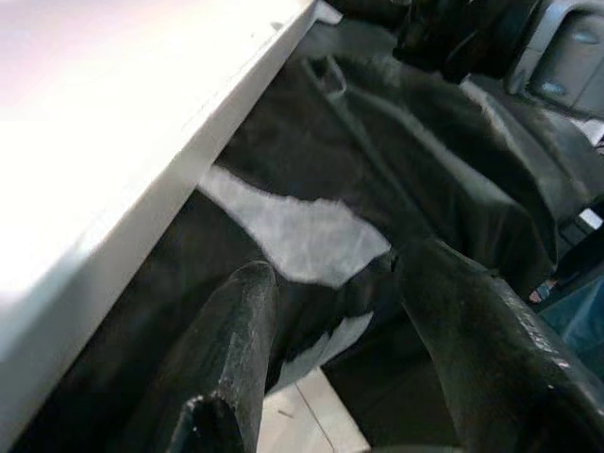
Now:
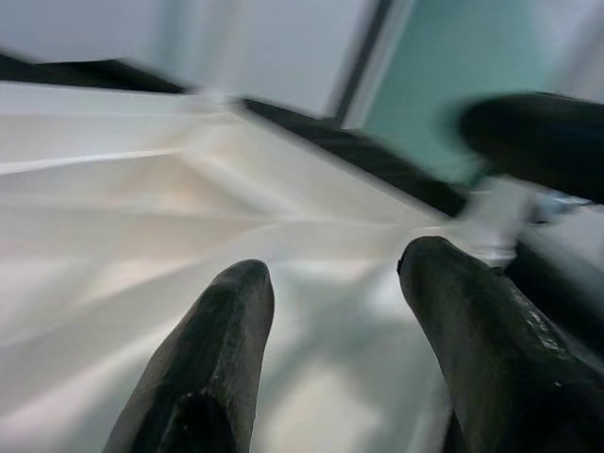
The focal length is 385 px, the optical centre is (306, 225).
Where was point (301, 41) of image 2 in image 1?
out of view
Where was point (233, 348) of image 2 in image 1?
on the gripper
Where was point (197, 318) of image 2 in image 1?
on the gripper
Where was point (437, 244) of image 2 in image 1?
on the gripper
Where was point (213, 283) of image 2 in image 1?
on the gripper
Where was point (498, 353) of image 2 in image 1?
on the gripper
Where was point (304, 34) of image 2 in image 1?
out of view
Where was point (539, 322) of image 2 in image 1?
on the gripper
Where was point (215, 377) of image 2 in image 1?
on the gripper
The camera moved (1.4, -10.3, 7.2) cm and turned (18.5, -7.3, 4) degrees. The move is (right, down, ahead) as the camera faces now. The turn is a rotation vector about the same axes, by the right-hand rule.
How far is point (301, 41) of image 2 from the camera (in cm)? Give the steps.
In image 1: out of view, so can't triangulate
Estimated depth: about 81.9 cm
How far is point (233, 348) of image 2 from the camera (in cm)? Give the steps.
In image 1: it moves with the camera, so can't triangulate
Estimated depth: about 6.5 cm
